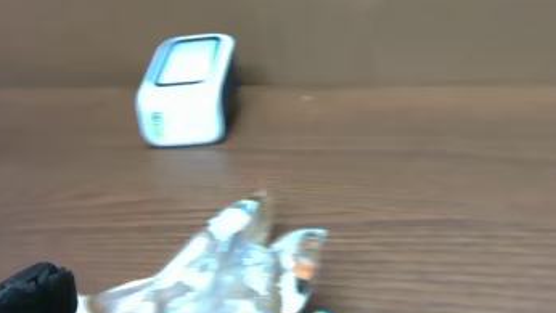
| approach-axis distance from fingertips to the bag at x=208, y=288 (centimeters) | 17.6 |
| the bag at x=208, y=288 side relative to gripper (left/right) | left |
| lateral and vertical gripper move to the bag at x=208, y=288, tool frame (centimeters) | left: 8.4, down: 17.0 |
